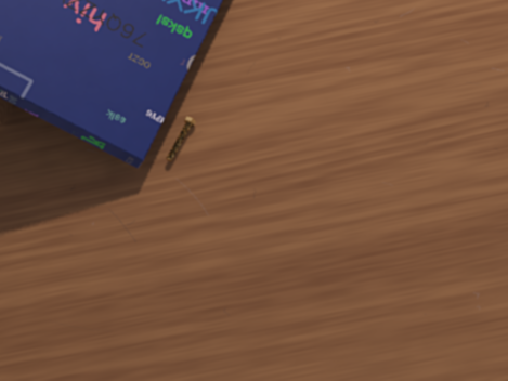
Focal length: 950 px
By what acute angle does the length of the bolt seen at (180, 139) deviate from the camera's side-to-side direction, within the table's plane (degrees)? 65°
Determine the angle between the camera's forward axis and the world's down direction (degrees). 30°
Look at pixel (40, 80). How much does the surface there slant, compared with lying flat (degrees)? 30°
